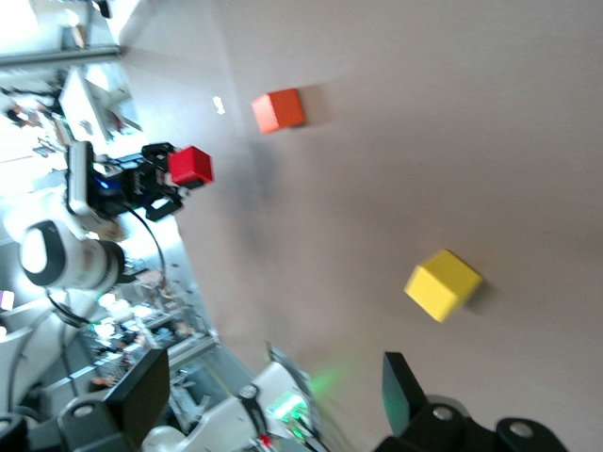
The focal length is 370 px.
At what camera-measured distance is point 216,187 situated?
3.002 feet

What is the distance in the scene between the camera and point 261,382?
948mm

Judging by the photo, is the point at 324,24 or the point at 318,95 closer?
the point at 324,24

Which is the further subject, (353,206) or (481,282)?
(353,206)

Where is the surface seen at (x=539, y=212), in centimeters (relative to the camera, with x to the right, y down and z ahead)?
(20.3, -1.3, 31.2)

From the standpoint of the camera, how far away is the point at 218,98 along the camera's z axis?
73.1 centimetres

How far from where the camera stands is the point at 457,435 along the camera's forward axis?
9.6cm

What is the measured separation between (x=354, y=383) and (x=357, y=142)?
468mm

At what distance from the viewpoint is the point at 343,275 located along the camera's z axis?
59.3 centimetres

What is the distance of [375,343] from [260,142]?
39.8cm

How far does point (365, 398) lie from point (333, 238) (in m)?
0.327

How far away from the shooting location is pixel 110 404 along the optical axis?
0.370ft

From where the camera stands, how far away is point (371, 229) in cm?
49.7

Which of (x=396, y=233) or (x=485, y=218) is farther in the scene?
(x=396, y=233)

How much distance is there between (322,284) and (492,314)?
1.039 ft

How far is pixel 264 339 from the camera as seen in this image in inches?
40.63

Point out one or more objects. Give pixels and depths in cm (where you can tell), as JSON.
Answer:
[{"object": "red block", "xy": [190, 166]}, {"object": "yellow cube", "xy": [443, 282], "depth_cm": 37.3}]

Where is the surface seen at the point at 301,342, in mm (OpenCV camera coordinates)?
(-4, 259, 823)
